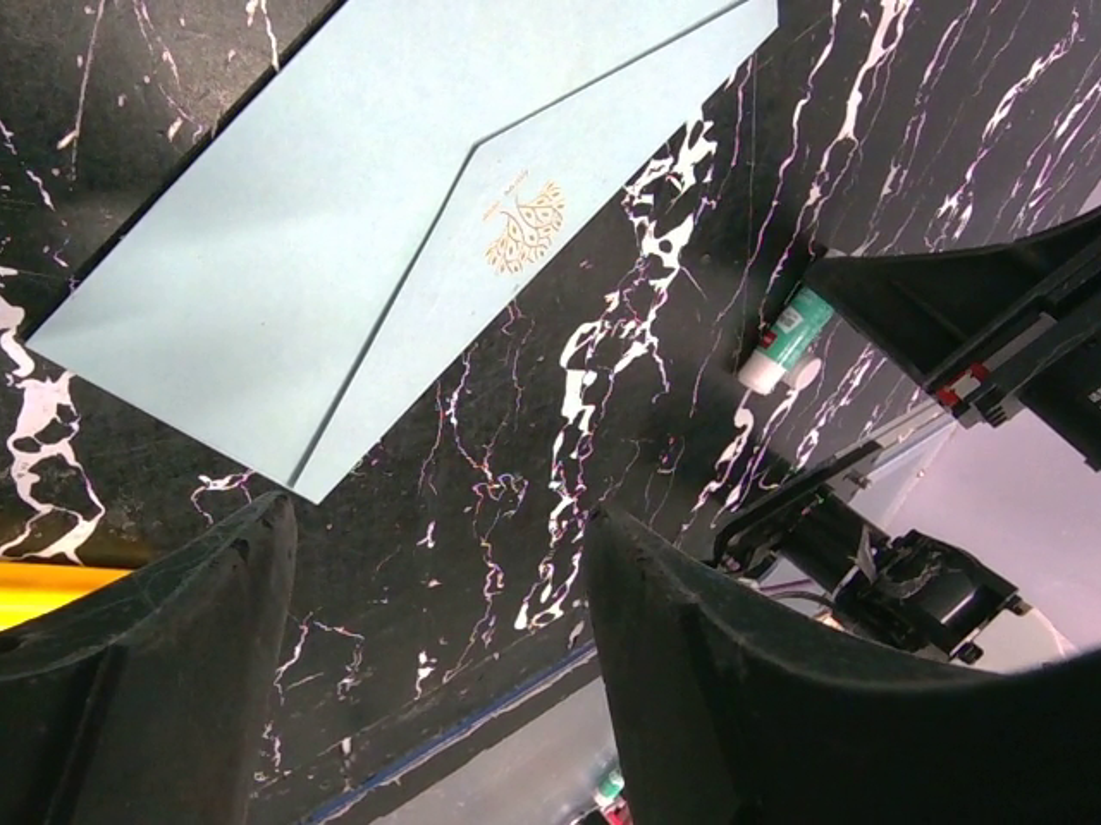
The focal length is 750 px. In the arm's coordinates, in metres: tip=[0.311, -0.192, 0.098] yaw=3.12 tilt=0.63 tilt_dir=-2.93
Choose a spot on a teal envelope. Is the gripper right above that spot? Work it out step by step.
Teal envelope: at (458, 121)
Spot straight below the gripper: (266, 320)
Error right in the image ≈ 0.061 m
Error up in the image ≈ 0.040 m
Image right, in the arm's axes = (cos(yaw), sin(yaw)) = (cos(3.12), sin(3.12)) = (-1.000, 0.022)
Image up, in the arm's axes = (-sin(yaw), cos(yaw)) = (-0.022, -1.000)
Move = error right · image right + error up · image up = 0.061 · (-1.000, 0.022) + 0.040 · (-0.022, -1.000) = (-0.062, -0.039) m
Target = tip + move = (0.311, -0.192) + (-0.062, -0.039) = (0.249, -0.231) m
Length of the move = √((-0.062)² + (-0.039)²) = 0.073 m
Lined up (within 0.02 m)? 0.073 ≥ 0.02, so no
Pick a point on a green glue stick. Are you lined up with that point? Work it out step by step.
Green glue stick: at (802, 318)
Spot straight below the gripper: (266, 320)
Error right in the image ≈ 0.265 m
Error up in the image ≈ -0.097 m
Image right, in the arm's axes = (cos(yaw), sin(yaw)) = (cos(3.12), sin(3.12)) = (-1.000, 0.022)
Image up, in the arm's axes = (-sin(yaw), cos(yaw)) = (-0.022, -1.000)
Move = error right · image right + error up · image up = 0.265 · (-1.000, 0.022) + (-0.097) · (-0.022, -1.000) = (-0.263, 0.103) m
Target = tip + move = (0.311, -0.192) + (-0.263, 0.103) = (0.048, -0.089) m
Length of the move = √((-0.263)² + 0.103²) = 0.282 m
Lined up (within 0.02 m)? 0.282 ≥ 0.02, so no
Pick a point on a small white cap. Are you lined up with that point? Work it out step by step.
Small white cap: at (762, 373)
Spot straight below the gripper: (266, 320)
Error right in the image ≈ 0.248 m
Error up in the image ≈ -0.125 m
Image right, in the arm's axes = (cos(yaw), sin(yaw)) = (cos(3.12), sin(3.12)) = (-1.000, 0.022)
Image up, in the arm's axes = (-sin(yaw), cos(yaw)) = (-0.022, -1.000)
Move = error right · image right + error up · image up = 0.248 · (-1.000, 0.022) + (-0.125) · (-0.022, -1.000) = (-0.245, 0.130) m
Target = tip + move = (0.311, -0.192) + (-0.245, 0.130) = (0.066, -0.062) m
Length of the move = √((-0.245)² + 0.130²) = 0.277 m
Lined up (within 0.02 m)? 0.277 ≥ 0.02, so no
